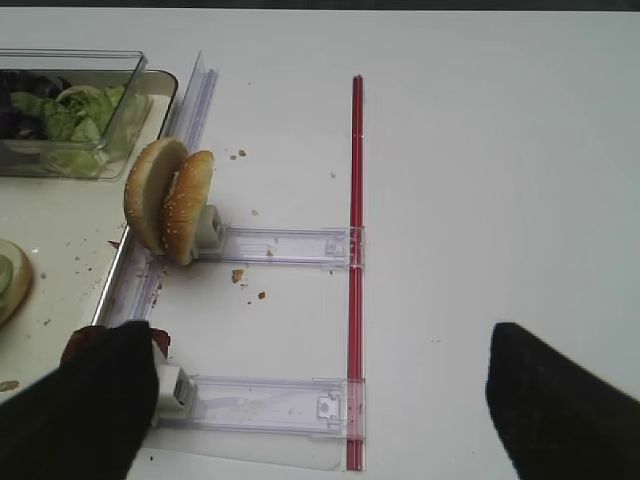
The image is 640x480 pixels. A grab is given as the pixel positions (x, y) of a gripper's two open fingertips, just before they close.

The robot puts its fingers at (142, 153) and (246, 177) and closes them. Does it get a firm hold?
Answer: Yes

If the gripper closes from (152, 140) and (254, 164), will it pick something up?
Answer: No

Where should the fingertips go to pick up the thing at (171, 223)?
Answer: [[114, 222], [215, 156]]

